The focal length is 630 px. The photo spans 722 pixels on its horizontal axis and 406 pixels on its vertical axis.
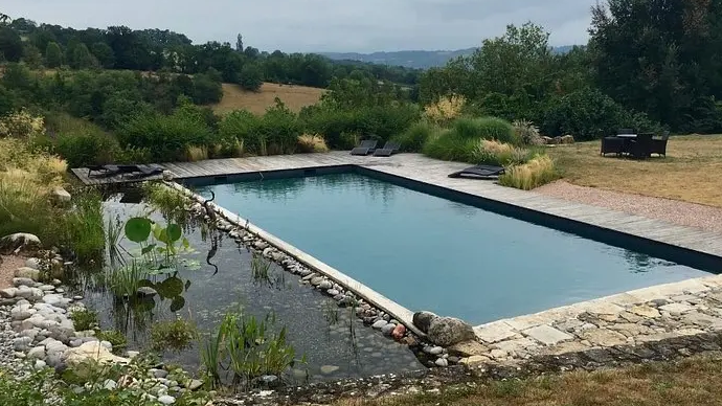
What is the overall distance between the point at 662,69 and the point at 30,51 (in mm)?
26882

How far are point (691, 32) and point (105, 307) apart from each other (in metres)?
18.6

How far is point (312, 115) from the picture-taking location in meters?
15.6

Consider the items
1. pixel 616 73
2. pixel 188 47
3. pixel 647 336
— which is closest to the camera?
pixel 647 336

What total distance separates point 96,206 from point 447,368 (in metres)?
5.18

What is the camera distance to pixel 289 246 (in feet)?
22.8

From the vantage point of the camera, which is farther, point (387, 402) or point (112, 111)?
point (112, 111)

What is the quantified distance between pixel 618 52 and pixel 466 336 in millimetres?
17573

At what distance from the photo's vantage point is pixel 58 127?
1365 centimetres

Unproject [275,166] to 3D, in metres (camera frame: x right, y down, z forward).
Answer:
(-1.67, -0.71, 12.44)

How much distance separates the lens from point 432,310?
549 centimetres

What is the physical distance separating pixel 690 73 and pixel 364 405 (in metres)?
19.0

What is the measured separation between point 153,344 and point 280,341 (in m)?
0.96

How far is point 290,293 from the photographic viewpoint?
5574mm

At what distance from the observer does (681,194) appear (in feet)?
29.1

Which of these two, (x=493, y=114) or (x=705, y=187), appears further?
(x=493, y=114)

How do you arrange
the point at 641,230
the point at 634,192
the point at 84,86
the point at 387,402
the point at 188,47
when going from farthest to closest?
1. the point at 188,47
2. the point at 84,86
3. the point at 634,192
4. the point at 641,230
5. the point at 387,402

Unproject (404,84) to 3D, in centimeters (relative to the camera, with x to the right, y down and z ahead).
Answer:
(266, -728, 3871)

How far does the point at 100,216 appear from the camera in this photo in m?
7.16

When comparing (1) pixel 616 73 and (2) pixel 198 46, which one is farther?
(2) pixel 198 46

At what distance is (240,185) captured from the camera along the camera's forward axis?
11.6 metres

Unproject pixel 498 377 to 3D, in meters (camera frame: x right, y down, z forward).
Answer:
(0.79, 1.00, 3.64)

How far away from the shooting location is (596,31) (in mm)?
19386
